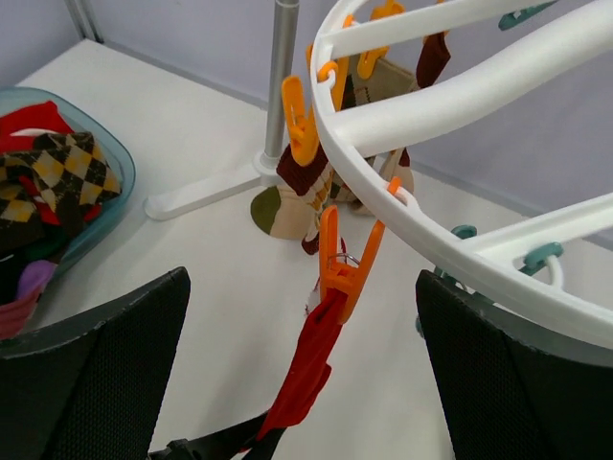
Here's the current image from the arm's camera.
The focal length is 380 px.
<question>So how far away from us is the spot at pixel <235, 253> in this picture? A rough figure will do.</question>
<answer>486 mm</answer>
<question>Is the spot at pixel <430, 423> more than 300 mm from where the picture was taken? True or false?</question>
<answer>true</answer>
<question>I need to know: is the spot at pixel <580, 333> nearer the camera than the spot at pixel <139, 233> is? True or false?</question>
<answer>true</answer>
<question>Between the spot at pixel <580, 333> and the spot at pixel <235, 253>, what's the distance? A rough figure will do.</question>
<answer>414 mm</answer>
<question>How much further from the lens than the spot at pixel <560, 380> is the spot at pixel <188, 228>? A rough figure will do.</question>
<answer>435 mm</answer>
